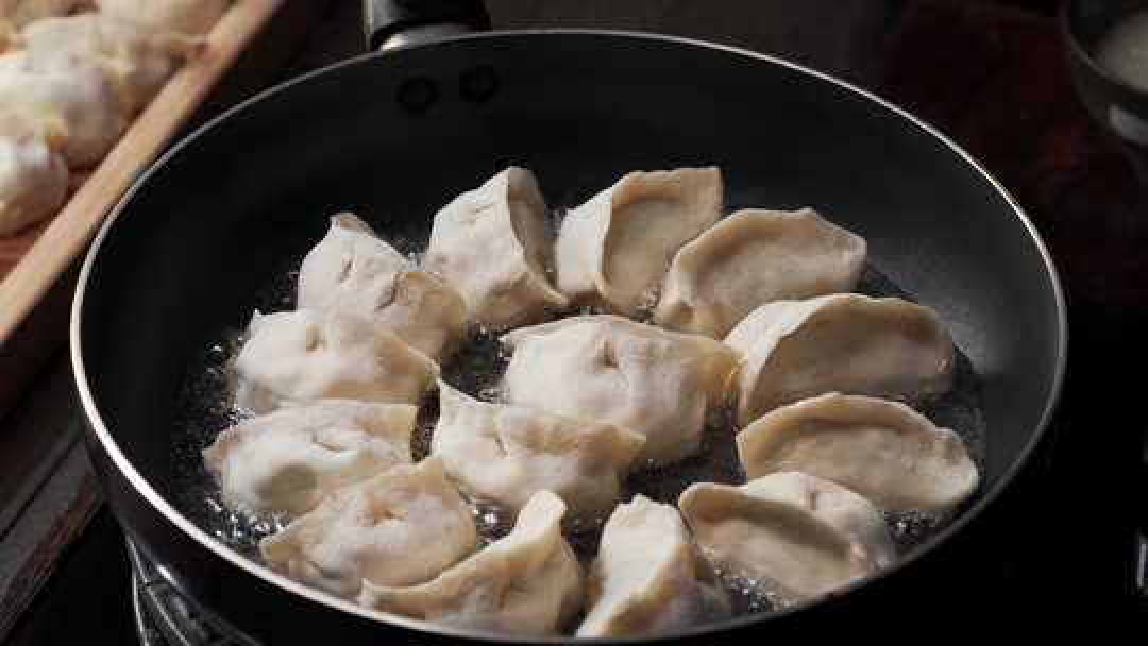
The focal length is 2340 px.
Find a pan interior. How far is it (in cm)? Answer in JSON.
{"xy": [575, 154], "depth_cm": 78.5}
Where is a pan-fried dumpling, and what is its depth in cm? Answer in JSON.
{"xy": [864, 451], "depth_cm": 64.5}
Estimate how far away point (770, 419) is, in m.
0.64
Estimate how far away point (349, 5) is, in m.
0.94
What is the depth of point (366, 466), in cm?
63.6
